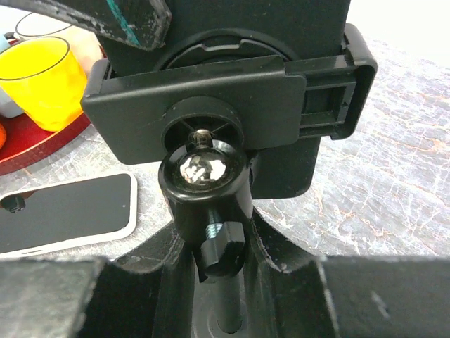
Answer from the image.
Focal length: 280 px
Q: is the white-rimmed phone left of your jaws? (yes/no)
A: yes
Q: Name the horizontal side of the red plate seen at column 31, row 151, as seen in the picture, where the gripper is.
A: right
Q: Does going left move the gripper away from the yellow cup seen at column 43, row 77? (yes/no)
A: no
